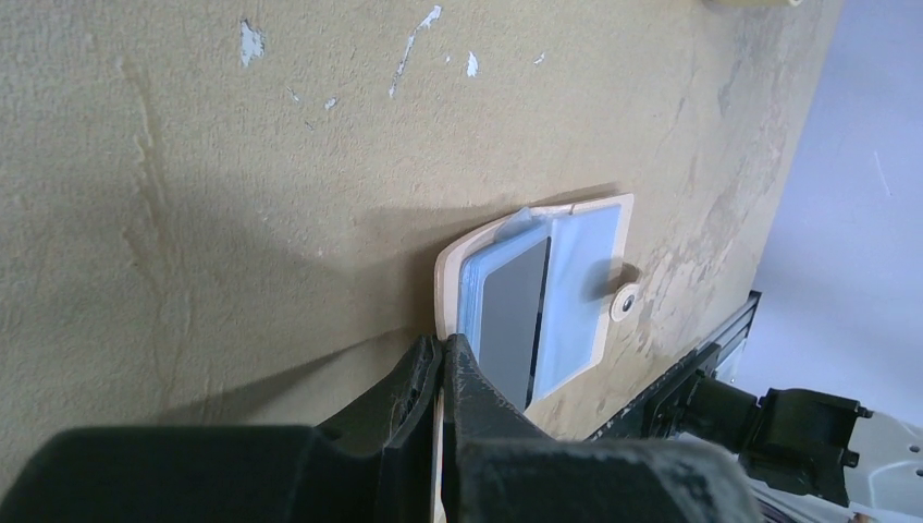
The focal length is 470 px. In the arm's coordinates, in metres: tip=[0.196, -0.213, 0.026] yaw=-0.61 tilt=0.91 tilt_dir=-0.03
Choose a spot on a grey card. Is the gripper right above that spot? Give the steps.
Grey card: at (509, 318)
Going straight down, the gripper lands at: (401, 323)
Gap right in the image ≈ 0.038 m
Gap up in the image ≈ -0.007 m
Image right, in the arm's axes = (cos(yaw), sin(yaw)) = (cos(-0.61), sin(-0.61)) = (0.820, -0.573)
Image up, in the arm's axes = (-sin(yaw), cos(yaw)) = (0.573, 0.820)
Move = gap right · image right + gap up · image up = 0.038 · (0.820, -0.573) + (-0.007) · (0.573, 0.820) = (0.027, -0.028) m
Target = tip + move = (0.196, -0.213) + (0.027, -0.028) = (0.223, -0.241) m
Length of the move = √(0.027² + (-0.028)²) = 0.039 m
Lined up (within 0.02 m)? 0.039 ≥ 0.02, so no
